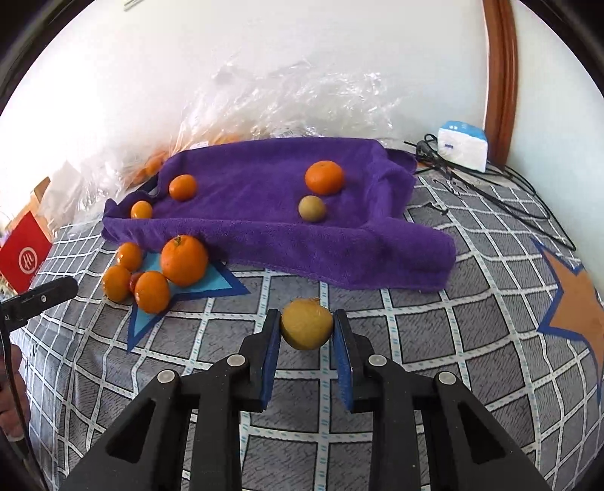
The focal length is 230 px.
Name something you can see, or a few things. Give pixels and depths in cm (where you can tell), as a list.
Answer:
- red box (25,257)
- small yellow fruit (307,329): 10.3 cm
- purple towel (264,189): 26.3 cm
- brownish-green fruit (312,208): 20.0 cm

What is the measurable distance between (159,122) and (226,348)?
555 millimetres

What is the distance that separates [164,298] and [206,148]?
28.7cm

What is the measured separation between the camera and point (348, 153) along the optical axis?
286 millimetres

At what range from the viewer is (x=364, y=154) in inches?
10.86

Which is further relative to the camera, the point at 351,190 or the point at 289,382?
the point at 351,190

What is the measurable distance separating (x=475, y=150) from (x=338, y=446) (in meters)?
0.41

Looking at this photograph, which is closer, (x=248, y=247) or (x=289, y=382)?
(x=289, y=382)

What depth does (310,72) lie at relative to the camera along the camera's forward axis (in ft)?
1.08

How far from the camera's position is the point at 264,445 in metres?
0.09

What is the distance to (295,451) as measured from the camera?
87 mm

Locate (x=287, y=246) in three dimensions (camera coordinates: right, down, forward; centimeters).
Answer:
(-1.3, -0.8, 16.1)

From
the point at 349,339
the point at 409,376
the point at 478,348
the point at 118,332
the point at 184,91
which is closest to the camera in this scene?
the point at 409,376

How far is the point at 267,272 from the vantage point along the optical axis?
17.9 cm

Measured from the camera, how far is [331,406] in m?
0.10

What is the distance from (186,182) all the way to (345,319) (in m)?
0.27

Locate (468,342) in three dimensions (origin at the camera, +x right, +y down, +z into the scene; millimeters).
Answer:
(103, 54, 115)

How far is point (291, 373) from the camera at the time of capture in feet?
0.40
